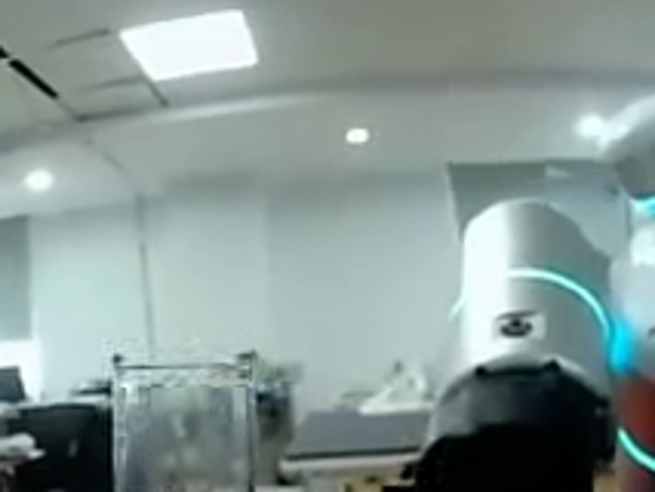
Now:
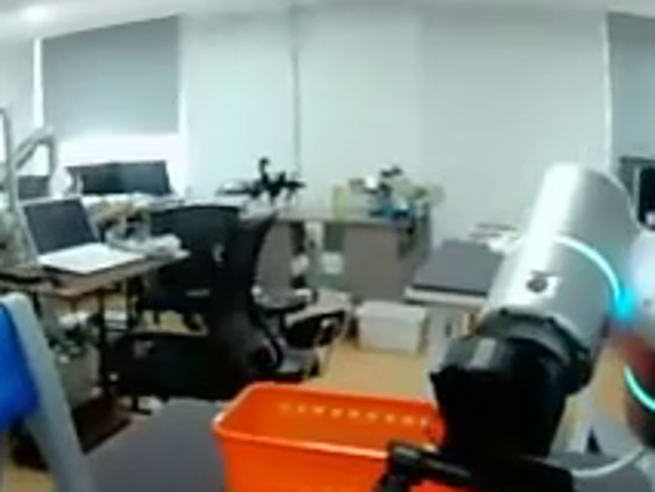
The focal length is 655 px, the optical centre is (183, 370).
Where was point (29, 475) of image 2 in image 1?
out of view
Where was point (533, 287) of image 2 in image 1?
[511, 333]
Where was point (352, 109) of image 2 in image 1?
[203, 298]
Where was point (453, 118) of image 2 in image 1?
[305, 295]
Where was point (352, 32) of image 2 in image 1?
[199, 220]
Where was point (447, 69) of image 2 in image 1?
[295, 246]
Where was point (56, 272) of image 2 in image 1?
out of view
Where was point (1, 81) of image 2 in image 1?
out of view
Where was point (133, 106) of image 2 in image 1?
out of view
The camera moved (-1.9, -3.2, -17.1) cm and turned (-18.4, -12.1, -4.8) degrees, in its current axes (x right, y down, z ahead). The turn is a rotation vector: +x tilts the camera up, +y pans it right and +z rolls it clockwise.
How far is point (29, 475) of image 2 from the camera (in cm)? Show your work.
Same point in image 1: out of view, so can't triangulate
Depth by eye: about 239.9 cm
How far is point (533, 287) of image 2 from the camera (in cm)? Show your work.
Same point in image 1: (511, 333)
Lens distortion: too large to triangulate
Depth by eye: about 40.0 cm
